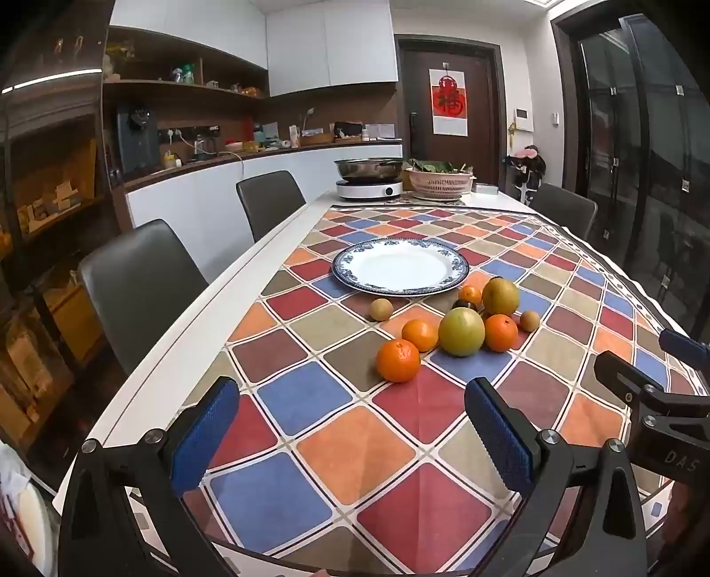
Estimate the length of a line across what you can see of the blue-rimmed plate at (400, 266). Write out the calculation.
Actual size ~ 21.5 cm
Edge pixels: (332, 269), (469, 266)
Apparent size = sqrt((469 - 332)**2 + (269 - 266)**2) = 137 px
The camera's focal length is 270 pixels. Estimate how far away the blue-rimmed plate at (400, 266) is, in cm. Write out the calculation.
Distance from the camera = focal length * actual size / apparent size = 270 * 21.5 / 137 = 42.4 cm
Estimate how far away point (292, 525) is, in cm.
13.2
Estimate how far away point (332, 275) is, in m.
0.431
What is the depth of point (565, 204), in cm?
70.0
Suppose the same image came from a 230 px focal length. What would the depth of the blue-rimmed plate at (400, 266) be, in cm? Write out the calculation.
Distance from the camera = focal length * actual size / apparent size = 230 * 21.5 / 137 = 36.1 cm
